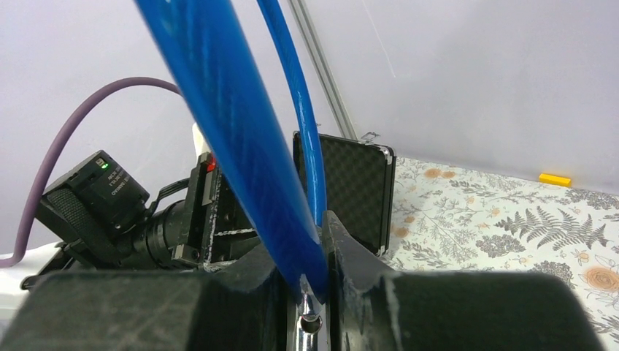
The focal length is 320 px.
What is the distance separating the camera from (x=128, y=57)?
62.7 centimetres

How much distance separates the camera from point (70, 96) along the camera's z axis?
58.4cm

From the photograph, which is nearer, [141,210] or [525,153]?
[141,210]

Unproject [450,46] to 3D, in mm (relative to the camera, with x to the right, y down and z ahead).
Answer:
(266, -256, 607)

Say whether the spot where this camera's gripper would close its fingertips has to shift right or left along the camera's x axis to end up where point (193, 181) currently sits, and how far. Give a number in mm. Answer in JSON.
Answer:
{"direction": "left", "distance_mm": 90}

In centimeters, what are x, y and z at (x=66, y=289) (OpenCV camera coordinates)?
(-2.7, 1.2, 3.4)

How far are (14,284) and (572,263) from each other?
0.695 meters

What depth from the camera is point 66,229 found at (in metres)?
0.248

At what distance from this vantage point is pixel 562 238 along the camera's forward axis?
1.700ft

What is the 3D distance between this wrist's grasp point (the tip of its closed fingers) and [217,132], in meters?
0.101

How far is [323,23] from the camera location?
802 mm

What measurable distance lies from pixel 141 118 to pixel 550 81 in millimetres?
773

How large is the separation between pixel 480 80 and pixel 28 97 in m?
0.828

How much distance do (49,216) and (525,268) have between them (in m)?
0.620

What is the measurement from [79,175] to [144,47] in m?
0.514

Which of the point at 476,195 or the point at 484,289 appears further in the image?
the point at 476,195

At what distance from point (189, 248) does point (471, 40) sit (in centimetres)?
60.1

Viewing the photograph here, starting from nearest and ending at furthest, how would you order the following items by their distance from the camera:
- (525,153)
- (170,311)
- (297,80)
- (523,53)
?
(170,311) < (297,80) < (523,53) < (525,153)

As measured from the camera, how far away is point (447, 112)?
0.706 meters

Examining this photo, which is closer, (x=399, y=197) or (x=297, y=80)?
(x=297, y=80)

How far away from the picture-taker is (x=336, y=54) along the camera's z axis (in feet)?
2.750

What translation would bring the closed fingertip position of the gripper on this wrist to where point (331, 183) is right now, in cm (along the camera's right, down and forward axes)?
(4.3, -0.8, 54.2)

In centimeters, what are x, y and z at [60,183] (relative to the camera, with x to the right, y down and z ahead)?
(-18.4, 0.3, 22.8)

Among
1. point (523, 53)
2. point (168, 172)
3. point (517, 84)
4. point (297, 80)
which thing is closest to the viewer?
point (297, 80)

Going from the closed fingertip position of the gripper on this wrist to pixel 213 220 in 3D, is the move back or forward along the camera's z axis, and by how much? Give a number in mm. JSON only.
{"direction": "forward", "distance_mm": 65}

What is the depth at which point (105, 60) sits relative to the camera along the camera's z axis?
605mm

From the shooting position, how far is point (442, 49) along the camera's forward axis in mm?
620
